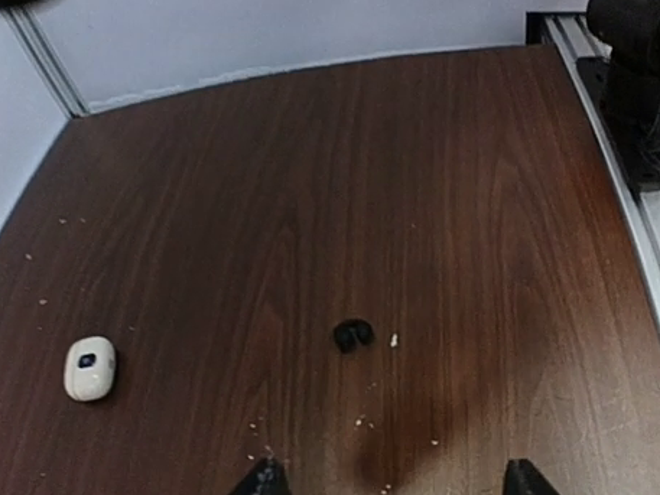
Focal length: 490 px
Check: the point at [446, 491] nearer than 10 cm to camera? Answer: No.
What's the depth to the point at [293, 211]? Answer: About 42.2 cm.
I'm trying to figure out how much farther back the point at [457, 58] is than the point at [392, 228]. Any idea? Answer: About 12.6 cm.
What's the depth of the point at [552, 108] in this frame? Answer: About 42.2 cm.
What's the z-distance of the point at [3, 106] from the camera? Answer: About 58.2 cm.
